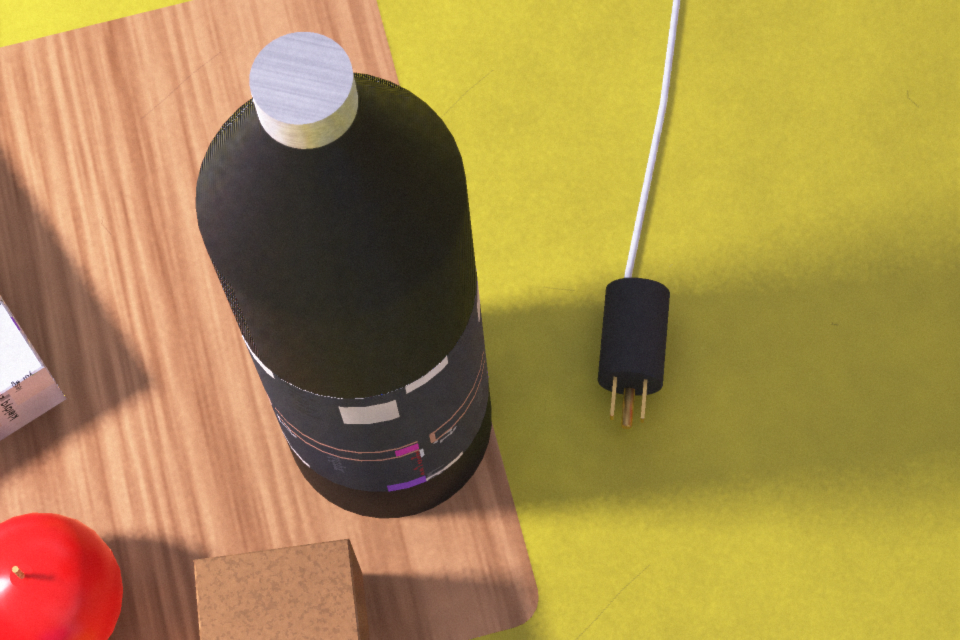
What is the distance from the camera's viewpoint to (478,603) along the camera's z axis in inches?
33.55

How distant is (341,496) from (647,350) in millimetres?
141

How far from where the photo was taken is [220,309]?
904 mm

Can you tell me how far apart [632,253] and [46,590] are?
0.289 metres

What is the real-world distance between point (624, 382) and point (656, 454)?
0.034m

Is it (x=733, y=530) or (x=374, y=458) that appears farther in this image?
(x=733, y=530)

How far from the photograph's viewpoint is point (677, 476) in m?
0.869

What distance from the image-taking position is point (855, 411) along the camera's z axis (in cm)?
87.6

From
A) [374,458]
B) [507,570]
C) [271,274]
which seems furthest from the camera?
[507,570]

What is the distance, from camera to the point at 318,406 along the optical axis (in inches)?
29.00

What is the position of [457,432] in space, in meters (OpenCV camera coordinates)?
(-0.009, 0.044, 0.806)

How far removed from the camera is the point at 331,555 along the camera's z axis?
0.804m

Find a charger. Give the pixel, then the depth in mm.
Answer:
[633, 342], 858 mm

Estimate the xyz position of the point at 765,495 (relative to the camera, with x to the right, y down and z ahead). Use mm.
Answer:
(120, 74, 864)

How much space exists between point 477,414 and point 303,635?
4.36 inches

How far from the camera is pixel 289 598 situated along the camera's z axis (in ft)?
2.619

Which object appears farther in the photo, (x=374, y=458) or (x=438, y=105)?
(x=438, y=105)

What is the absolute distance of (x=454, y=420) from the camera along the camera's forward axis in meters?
0.791
